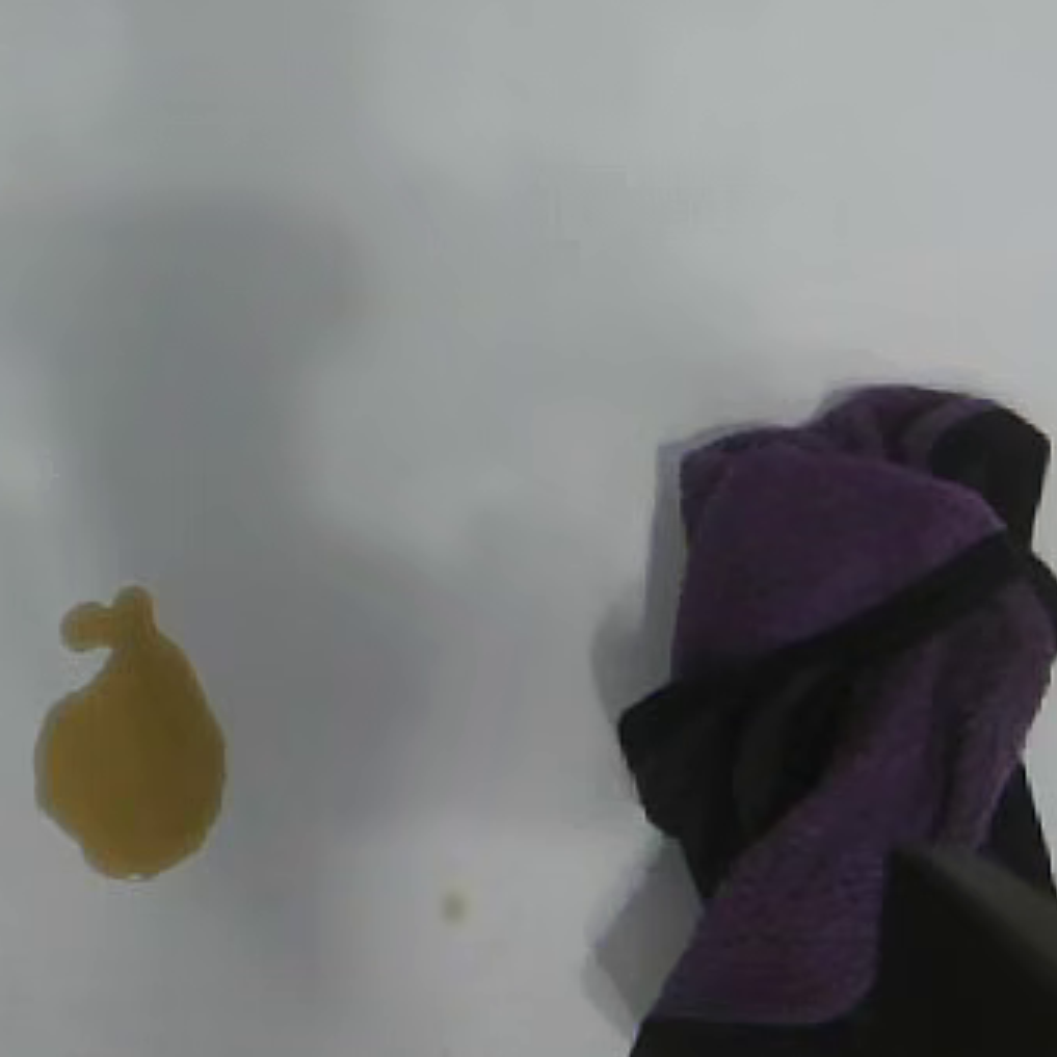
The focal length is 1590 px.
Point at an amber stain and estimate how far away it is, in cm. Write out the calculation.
Pixel: (132, 756)
Edge pixels: (63, 618), (175, 865)
Size in pixels = √((175 - 63)² + (865 - 618)²) = 271 px
Actual size ≈ 5.6 cm
Distance from the camera = focal length · actual size / size in pixels = 1590 · 5.6 / 271 = 32.9 cm
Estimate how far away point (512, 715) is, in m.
0.299
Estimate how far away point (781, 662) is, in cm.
25.3
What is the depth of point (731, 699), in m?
0.258
